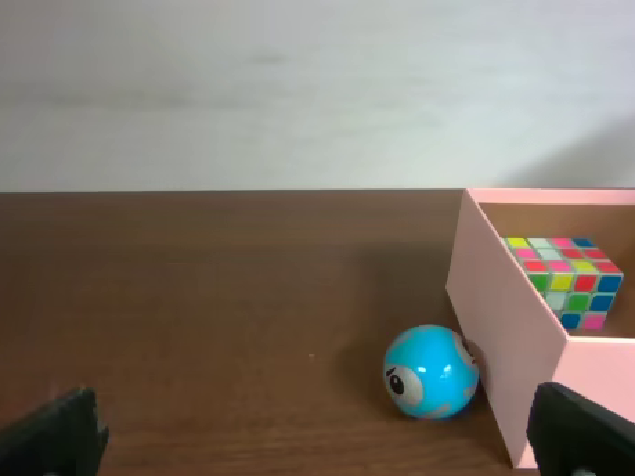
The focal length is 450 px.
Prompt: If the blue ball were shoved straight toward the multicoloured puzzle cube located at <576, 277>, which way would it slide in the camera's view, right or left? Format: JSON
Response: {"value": "right"}

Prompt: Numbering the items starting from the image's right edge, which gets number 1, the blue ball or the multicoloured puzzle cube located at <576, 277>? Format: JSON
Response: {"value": "the multicoloured puzzle cube"}

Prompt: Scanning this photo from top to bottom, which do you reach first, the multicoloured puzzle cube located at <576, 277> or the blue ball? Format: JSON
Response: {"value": "the multicoloured puzzle cube"}

